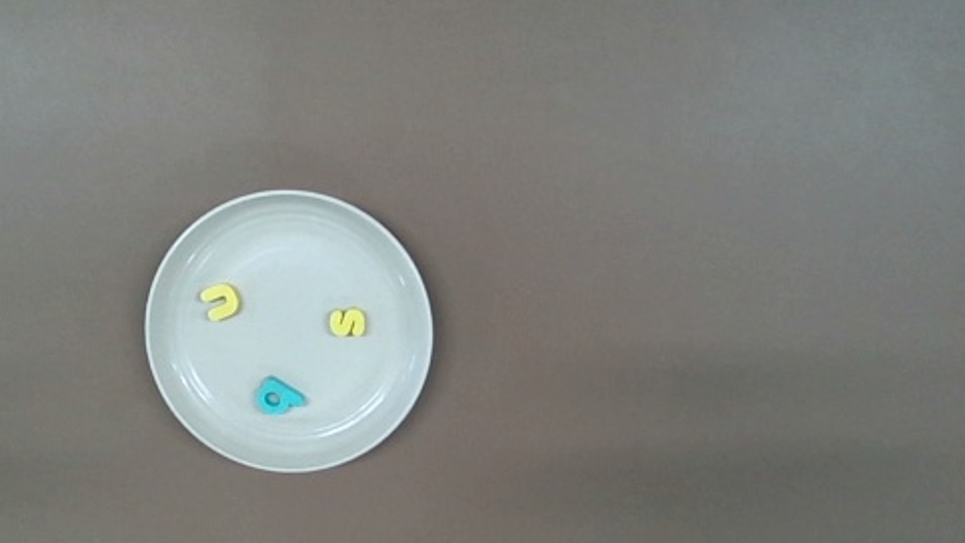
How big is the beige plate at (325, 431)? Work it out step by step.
Physical size: about 20.0 cm
Opposite edges: (145, 331), (433, 331)
Size in the image = 433 - 145 = 288 px
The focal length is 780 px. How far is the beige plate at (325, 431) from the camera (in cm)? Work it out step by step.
Distance from the camera = focal length * physical size / size in the image = 780 * 20.0 / 288 = 54.2 cm
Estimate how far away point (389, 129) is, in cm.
53.1
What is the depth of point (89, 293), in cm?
55.8
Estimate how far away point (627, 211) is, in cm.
53.7
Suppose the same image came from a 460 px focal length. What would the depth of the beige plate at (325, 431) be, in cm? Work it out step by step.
Distance from the camera = focal length * physical size / size in the image = 460 * 20.0 / 288 = 31.9 cm
